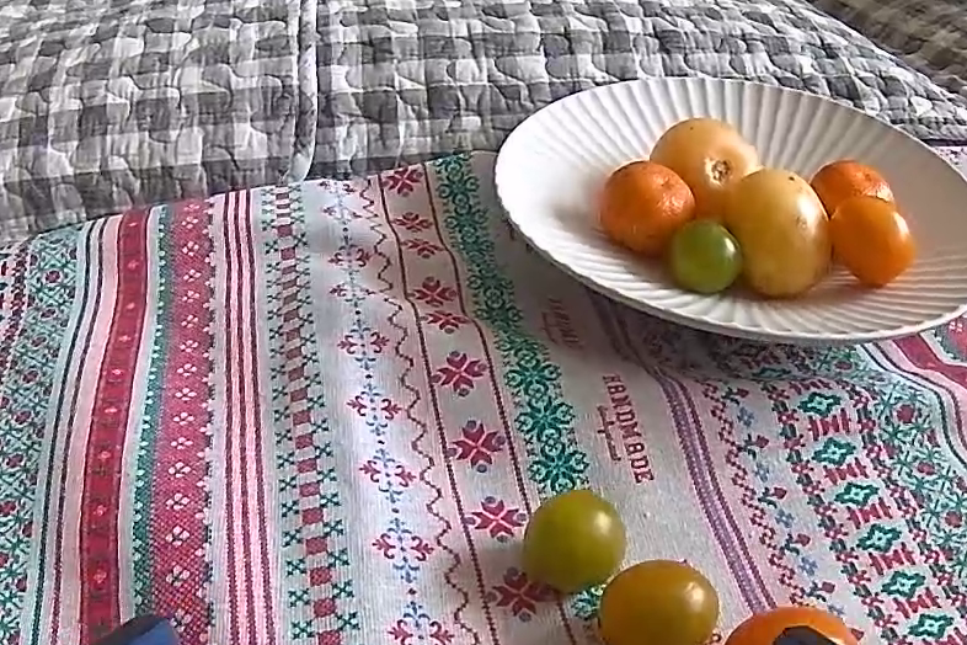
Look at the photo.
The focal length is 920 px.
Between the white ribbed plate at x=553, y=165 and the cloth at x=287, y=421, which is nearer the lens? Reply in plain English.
The nearer one is the cloth.

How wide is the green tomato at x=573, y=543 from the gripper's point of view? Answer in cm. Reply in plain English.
2.8 centimetres

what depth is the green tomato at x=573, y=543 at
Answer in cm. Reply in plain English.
Approximately 25.0 centimetres.

